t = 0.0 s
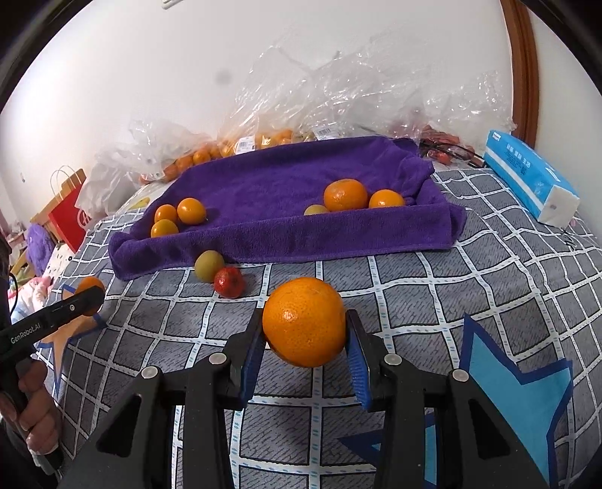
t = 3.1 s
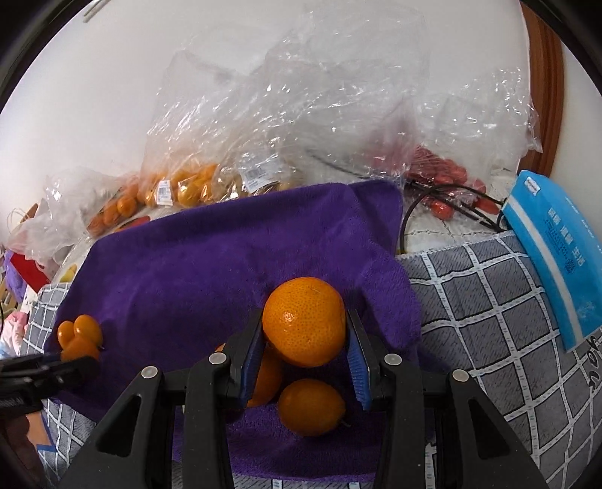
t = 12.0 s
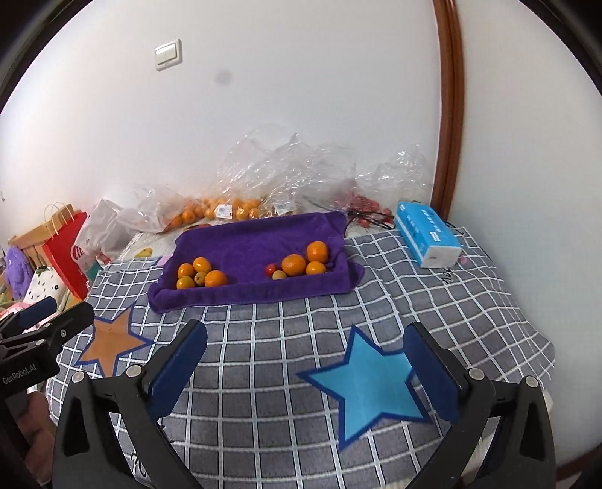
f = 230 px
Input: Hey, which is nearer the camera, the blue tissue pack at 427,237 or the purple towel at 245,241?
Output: The blue tissue pack.
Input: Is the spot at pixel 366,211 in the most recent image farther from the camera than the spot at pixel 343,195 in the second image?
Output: Yes.
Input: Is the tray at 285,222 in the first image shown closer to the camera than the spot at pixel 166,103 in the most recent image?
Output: Yes.
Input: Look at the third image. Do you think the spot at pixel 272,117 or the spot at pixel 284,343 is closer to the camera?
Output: The spot at pixel 284,343.
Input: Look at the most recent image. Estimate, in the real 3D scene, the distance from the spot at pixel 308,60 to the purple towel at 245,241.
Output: 49.1 cm.
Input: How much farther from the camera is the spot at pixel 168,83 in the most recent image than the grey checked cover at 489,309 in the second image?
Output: 30.2 cm.
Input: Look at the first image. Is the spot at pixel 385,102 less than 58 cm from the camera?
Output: Yes.
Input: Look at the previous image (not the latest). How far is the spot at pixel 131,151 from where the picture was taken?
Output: 32.0 cm.
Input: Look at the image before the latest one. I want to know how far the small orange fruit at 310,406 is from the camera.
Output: 8.8 cm.
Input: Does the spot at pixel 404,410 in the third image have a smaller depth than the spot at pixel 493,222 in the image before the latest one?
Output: No.
